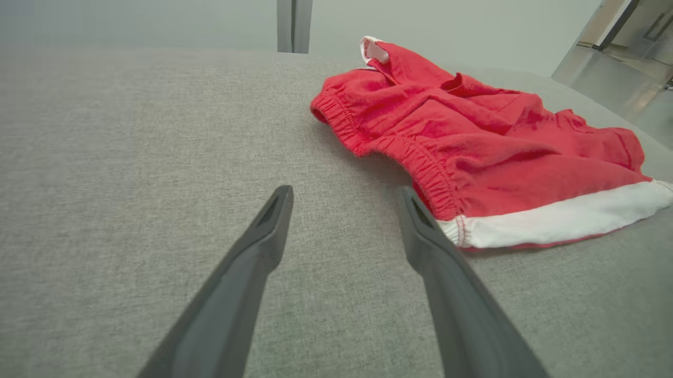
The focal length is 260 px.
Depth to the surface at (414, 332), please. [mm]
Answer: 129 mm.
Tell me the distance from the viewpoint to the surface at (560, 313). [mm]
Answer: 149 mm.
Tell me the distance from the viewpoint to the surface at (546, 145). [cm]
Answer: 19.1 cm.
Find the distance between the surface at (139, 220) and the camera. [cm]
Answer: 14.0 cm.
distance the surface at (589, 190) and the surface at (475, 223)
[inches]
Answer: 5.4 in.
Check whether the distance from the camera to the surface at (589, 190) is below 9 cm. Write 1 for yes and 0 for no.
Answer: 0
